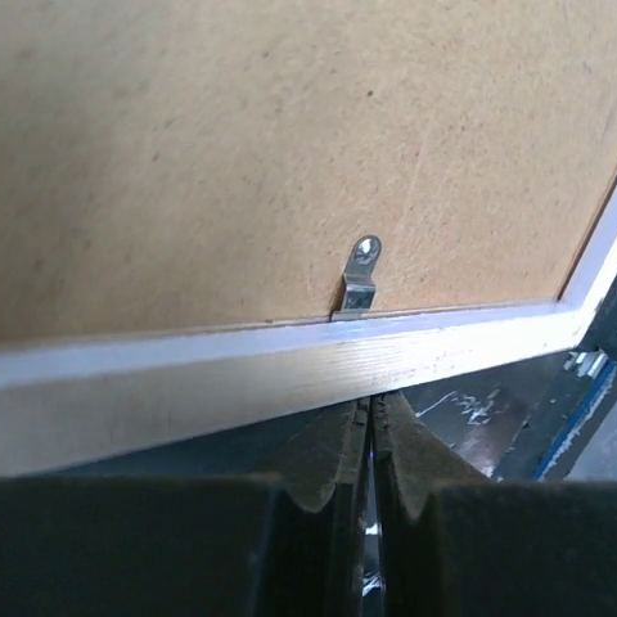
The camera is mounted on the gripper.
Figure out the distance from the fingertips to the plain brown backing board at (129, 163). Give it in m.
0.086 metres
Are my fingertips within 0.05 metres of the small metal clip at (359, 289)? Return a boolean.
true
